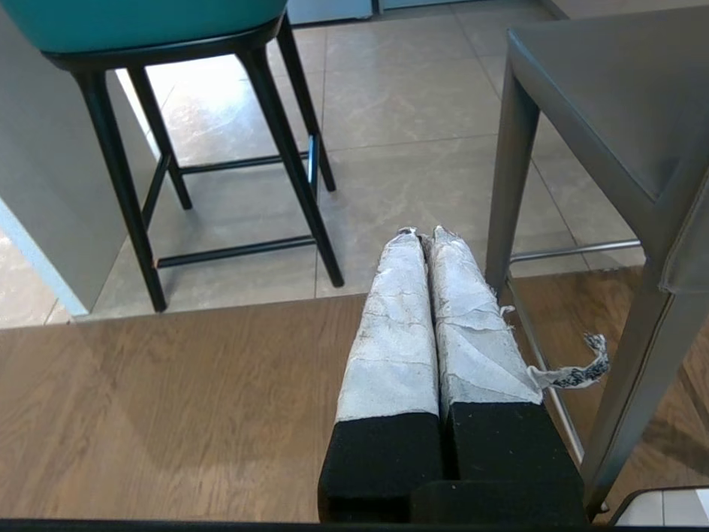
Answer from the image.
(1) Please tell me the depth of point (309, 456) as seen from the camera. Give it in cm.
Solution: The camera is separated from point (309, 456) by 81.8 cm.
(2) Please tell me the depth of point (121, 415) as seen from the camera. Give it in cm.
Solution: The camera is separated from point (121, 415) by 91.2 cm.
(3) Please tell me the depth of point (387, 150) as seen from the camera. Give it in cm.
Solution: The camera is separated from point (387, 150) by 146.3 cm.
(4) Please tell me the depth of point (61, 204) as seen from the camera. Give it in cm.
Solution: The camera is separated from point (61, 204) by 104.7 cm.
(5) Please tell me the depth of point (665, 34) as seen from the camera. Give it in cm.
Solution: The camera is separated from point (665, 34) by 51.5 cm.
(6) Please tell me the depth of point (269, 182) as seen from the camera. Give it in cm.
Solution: The camera is separated from point (269, 182) by 140.3 cm.
